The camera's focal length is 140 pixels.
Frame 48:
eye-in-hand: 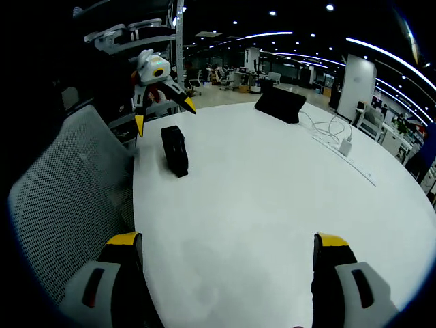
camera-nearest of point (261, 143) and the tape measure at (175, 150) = The tape measure at (175, 150)
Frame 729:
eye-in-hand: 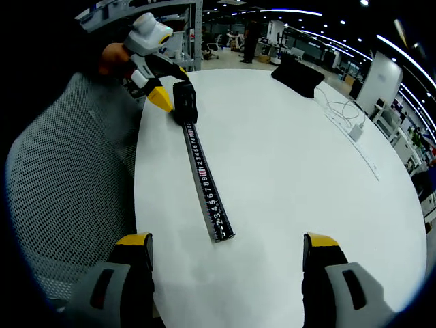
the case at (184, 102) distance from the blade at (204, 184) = 17.4 cm
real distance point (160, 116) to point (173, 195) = 22.4 cm
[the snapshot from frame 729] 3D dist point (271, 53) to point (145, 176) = 508.0 cm
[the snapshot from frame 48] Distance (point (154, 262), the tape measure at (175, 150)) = 20.9 cm
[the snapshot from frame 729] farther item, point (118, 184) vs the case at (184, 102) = The case at (184, 102)
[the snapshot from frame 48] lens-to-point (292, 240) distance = 19.1 cm
